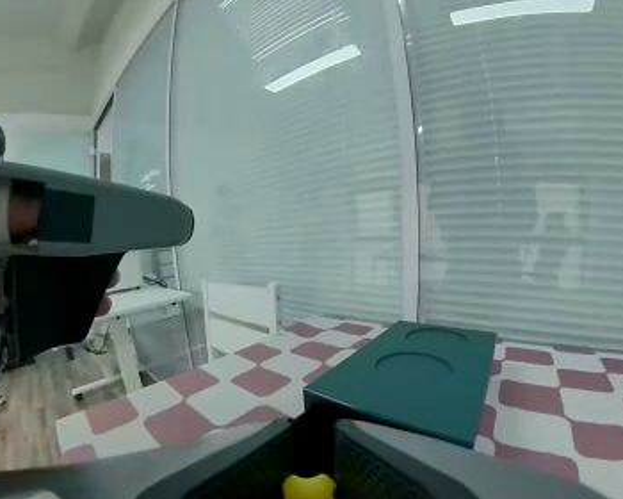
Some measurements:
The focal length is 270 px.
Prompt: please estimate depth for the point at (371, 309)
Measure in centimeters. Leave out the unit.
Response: 61.0

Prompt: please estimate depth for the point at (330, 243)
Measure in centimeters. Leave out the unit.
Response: 67.1

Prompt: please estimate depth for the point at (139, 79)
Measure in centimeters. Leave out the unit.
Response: 144.1

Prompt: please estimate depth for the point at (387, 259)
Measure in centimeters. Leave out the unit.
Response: 58.0

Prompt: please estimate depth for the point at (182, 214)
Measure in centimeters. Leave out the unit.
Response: 12.7

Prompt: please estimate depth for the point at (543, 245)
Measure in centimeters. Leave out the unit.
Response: 39.0

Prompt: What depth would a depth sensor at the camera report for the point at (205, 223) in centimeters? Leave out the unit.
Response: 101.3

